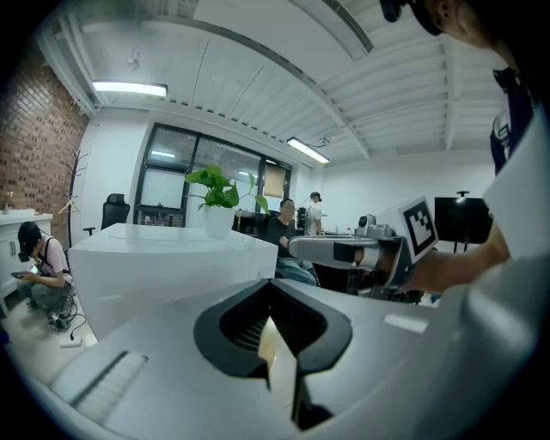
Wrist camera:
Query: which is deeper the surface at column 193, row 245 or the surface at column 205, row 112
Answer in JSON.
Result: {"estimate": "surface at column 205, row 112"}
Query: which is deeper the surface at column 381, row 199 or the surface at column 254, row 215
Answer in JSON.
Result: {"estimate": "surface at column 381, row 199"}
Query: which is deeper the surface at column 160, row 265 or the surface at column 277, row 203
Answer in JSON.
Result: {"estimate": "surface at column 277, row 203"}
